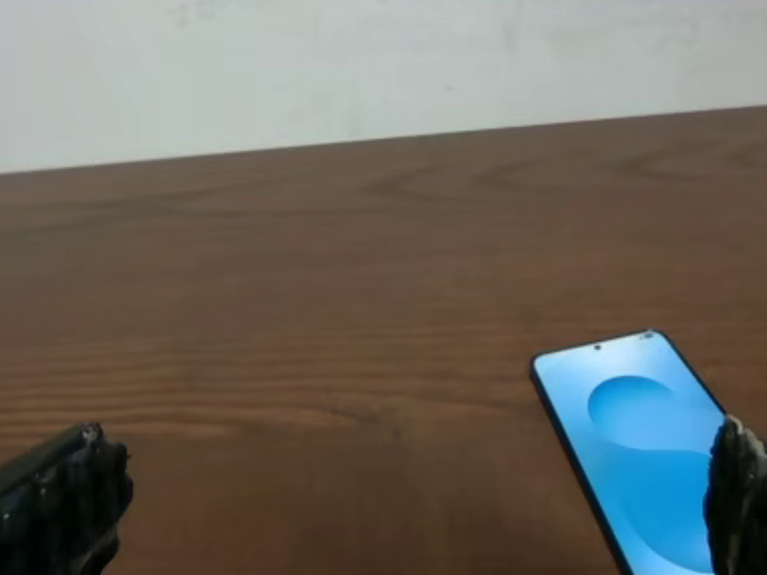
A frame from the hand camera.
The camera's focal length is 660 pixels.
What is the projected distance from the fingertips to the phone seen at column 633, row 409 along the approach direction?
=> ~6.5 inches
For alignment with the phone seen at column 633, row 409, is a rightward move of the end effector required? Answer yes or no.
=> yes
